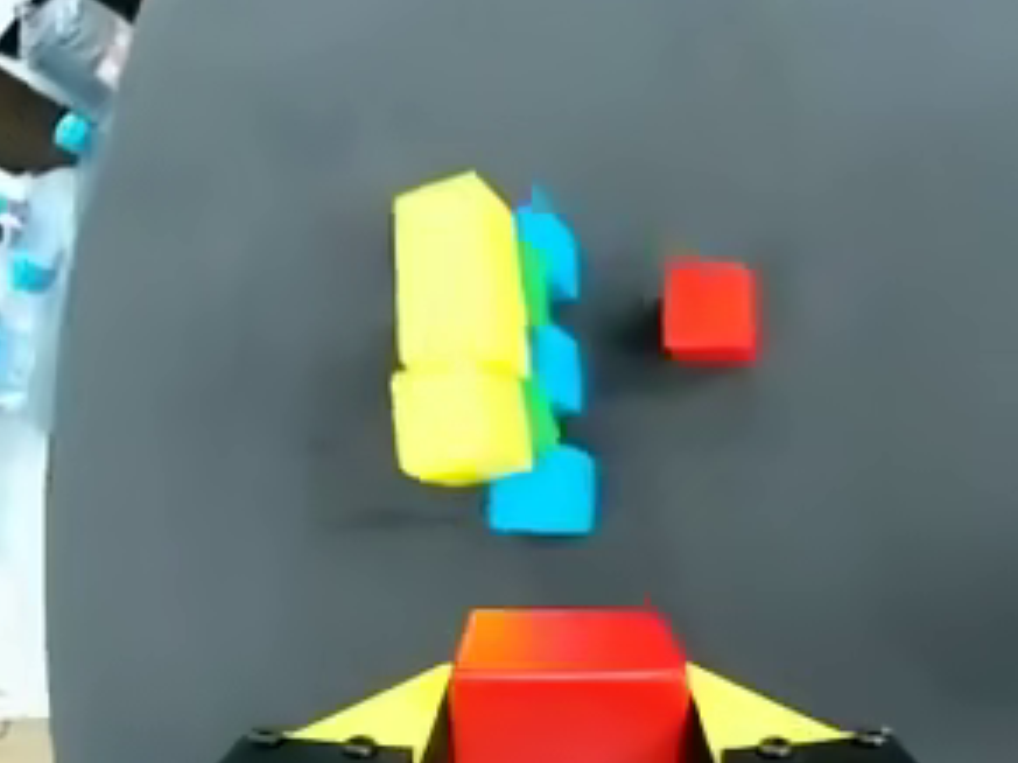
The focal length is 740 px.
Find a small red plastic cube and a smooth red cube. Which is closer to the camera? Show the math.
Small red plastic cube: pixel (708, 292), depth ~ 26.1 cm
Smooth red cube: pixel (568, 698), depth ~ 8.8 cm
Comparison: 8.8 < 26.1
Closer to the camera: smooth red cube
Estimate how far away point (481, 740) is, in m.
0.09
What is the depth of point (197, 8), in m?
0.48
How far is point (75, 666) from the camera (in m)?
0.38
